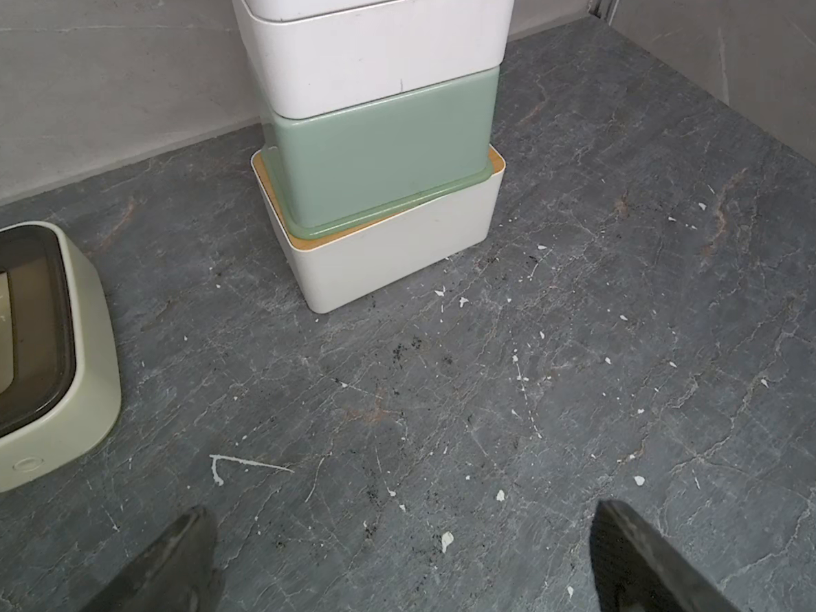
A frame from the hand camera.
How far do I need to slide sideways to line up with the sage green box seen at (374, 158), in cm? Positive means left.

2.5

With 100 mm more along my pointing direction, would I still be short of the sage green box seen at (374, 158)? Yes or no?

yes

